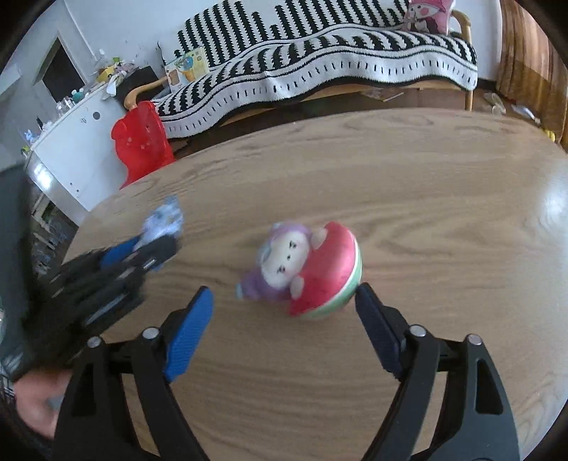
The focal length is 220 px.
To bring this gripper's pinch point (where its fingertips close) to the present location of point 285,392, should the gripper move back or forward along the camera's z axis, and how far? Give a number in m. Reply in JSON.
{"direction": "back", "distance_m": 0.020}

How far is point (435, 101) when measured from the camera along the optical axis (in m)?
0.93

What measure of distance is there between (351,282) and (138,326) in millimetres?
207

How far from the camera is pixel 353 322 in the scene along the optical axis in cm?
12.2

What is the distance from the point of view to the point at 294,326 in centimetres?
13.3

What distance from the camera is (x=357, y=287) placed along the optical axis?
107mm

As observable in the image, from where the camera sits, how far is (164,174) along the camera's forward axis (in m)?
0.33

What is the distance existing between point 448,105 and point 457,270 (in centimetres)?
142.7

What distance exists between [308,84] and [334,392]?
829 mm

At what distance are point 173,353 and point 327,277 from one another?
0.08 metres

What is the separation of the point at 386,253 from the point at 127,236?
33.2cm

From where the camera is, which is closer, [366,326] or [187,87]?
[366,326]

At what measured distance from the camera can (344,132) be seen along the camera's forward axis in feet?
0.75

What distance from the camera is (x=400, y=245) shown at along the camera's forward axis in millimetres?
139

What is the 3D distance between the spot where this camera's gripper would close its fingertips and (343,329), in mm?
43

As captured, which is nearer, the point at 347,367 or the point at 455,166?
the point at 347,367

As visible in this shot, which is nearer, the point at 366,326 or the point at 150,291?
the point at 366,326

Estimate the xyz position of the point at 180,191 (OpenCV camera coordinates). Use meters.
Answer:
(-0.143, -0.057, 0.272)

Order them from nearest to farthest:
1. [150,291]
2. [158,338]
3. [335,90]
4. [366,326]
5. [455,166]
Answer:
[158,338], [366,326], [455,166], [150,291], [335,90]

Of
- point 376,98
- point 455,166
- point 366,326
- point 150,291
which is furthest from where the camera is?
point 376,98

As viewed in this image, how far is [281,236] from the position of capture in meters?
0.13

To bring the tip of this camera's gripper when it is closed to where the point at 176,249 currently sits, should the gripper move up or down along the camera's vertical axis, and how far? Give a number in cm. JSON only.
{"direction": "up", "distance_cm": 2.3}

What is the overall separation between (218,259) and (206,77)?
91.1 cm

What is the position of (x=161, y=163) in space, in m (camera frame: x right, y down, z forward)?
(-0.514, -0.289, 0.769)

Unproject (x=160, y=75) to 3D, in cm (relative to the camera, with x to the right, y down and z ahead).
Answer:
(-94.8, -120.4, 113.1)

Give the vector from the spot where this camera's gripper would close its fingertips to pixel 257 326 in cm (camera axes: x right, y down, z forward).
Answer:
(-2.0, 2.8, 1.1)

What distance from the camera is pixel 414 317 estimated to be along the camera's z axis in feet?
0.36
